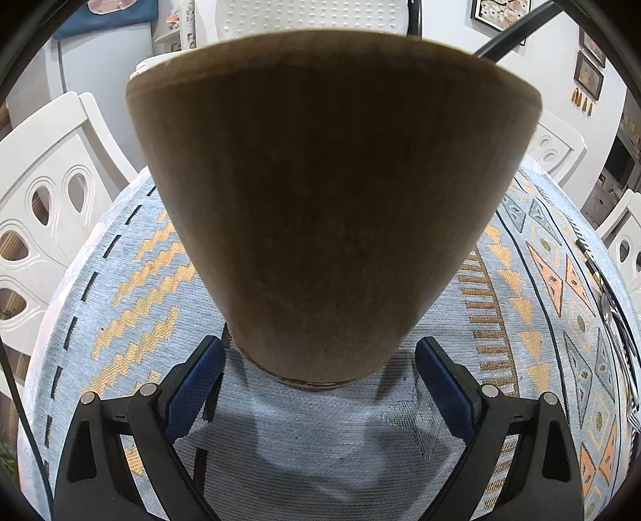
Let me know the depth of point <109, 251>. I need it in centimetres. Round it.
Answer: Approx. 16 cm
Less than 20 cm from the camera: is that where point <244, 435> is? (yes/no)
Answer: Yes
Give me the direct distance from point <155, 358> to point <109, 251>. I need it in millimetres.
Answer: Approx. 118 mm
